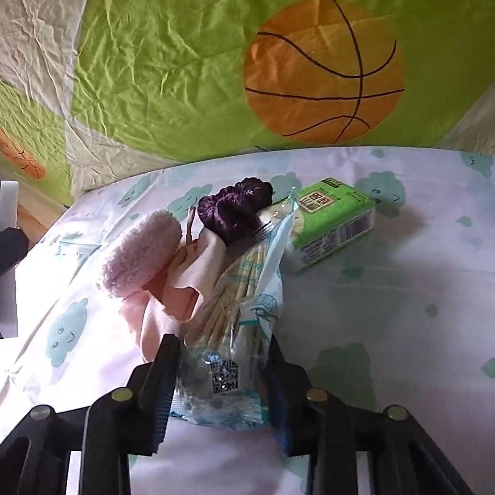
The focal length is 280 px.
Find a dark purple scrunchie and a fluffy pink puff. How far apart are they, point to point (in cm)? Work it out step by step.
Dark purple scrunchie: at (236, 208), depth ~ 18.3 cm
Fluffy pink puff: at (141, 253), depth ~ 17.2 cm
Offset in the image plane ~ 6.9 cm
Depth offset = 18.3 - 17.2 = 1.1 cm
Straight-line distance = sqrt(offset in the image plane**2 + depth offset**2) = sqrt(6.9**2 + 1.1**2) = 7.0 cm
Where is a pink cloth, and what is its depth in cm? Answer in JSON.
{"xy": [181, 289], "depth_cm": 16.0}
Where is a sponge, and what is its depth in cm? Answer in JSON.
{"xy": [6, 306], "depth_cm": 10.5}
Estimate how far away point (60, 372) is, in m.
0.18
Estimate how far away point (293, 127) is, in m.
0.24
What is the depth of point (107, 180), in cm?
42.4
